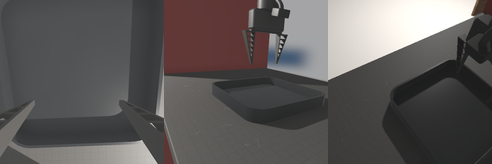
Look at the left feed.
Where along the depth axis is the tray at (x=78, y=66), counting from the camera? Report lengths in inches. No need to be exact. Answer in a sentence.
It's 10 inches away.
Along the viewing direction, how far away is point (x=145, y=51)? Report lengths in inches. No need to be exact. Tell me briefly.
Close to 10 inches.
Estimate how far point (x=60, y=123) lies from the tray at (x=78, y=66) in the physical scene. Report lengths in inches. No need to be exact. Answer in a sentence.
I get 5 inches.
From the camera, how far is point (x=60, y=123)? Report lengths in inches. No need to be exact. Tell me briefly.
Around 11 inches.
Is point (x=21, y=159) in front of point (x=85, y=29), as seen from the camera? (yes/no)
No
